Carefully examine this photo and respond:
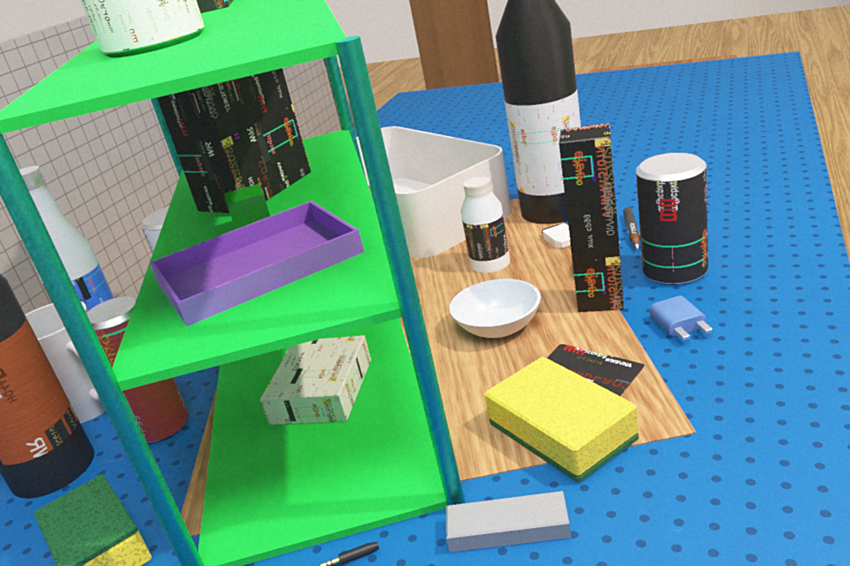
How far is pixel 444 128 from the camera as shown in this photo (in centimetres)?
141.5

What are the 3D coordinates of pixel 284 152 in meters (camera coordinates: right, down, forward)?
(-0.135, -0.125, 0.728)

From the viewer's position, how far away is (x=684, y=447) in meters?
0.574

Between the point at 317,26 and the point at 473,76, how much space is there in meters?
2.048

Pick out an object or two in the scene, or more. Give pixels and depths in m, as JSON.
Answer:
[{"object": "box", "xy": [317, 381], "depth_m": 0.681}]

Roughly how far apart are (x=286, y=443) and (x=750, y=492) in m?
0.371

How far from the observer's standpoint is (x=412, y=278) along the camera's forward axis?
47.1 centimetres

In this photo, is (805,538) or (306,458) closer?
(805,538)

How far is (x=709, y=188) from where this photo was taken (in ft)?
3.167

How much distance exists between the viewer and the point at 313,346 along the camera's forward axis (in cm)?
73.6

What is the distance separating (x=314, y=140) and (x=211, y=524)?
0.449 m

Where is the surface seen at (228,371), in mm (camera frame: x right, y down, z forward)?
(-203, 92, 783)

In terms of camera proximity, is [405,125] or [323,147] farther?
[405,125]

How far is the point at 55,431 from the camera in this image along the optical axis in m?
0.664

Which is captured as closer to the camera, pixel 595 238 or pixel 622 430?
pixel 622 430

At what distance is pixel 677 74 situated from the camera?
1.430 meters

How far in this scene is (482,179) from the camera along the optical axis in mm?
853

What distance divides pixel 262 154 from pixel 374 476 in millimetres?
312
